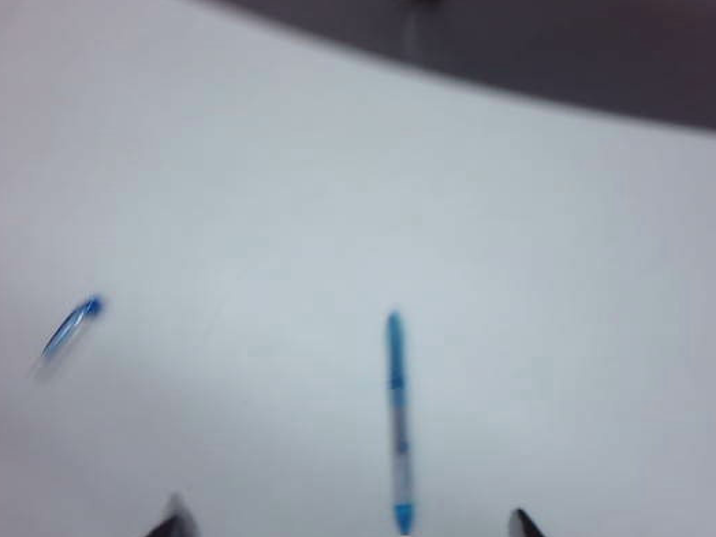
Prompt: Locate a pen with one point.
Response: (396,425)

